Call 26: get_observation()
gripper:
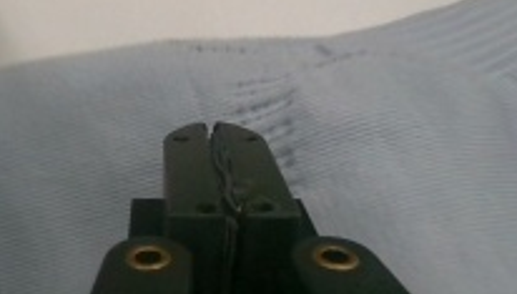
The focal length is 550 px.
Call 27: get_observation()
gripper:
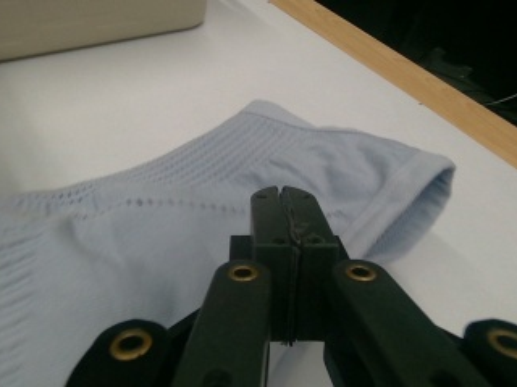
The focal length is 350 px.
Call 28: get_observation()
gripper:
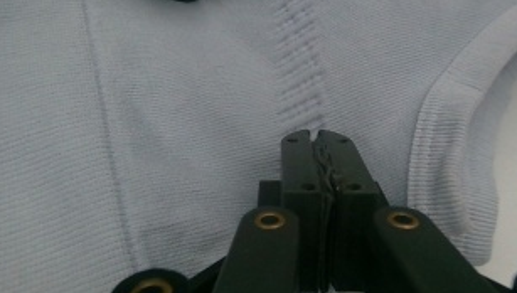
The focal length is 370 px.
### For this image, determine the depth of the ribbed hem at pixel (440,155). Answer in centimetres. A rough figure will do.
Roughly 9 cm.

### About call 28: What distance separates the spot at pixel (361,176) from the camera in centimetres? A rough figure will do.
Roughly 8 cm.

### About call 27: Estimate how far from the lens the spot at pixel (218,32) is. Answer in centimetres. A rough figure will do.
Roughly 32 cm.

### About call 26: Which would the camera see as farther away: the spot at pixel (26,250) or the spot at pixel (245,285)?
The spot at pixel (26,250).

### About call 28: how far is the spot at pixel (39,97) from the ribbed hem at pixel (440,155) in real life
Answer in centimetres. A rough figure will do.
Roughly 10 cm.

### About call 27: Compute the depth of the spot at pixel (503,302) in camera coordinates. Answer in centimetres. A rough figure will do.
Roughly 19 cm.

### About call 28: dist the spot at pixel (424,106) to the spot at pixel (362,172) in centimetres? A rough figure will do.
Roughly 3 cm.

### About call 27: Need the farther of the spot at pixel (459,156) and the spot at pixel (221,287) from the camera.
The spot at pixel (459,156).

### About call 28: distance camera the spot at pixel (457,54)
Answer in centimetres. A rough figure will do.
Roughly 10 cm.

